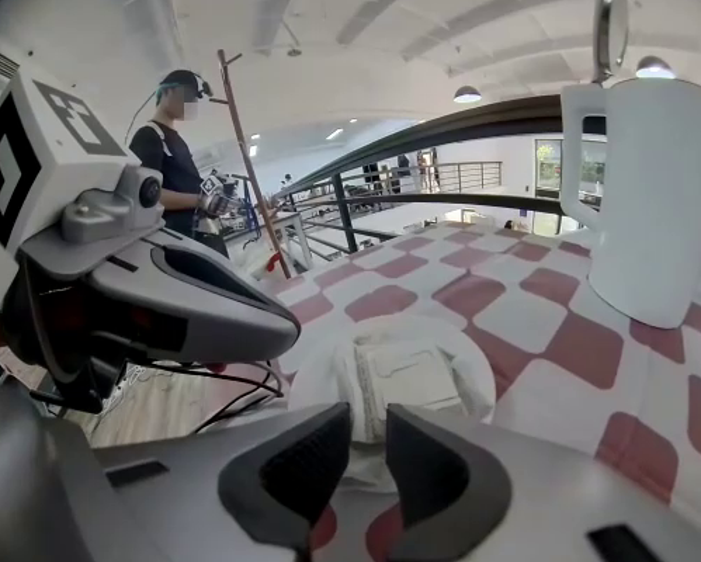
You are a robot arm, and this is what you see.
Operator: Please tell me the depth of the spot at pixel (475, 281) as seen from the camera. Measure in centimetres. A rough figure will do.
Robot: 24
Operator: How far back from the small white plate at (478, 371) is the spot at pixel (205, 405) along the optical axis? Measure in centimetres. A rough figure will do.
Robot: 5
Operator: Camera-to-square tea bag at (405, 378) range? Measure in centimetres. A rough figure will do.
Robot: 11
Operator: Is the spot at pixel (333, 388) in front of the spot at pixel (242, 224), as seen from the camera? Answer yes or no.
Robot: yes
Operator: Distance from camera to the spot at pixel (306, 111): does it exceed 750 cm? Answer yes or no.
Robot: no
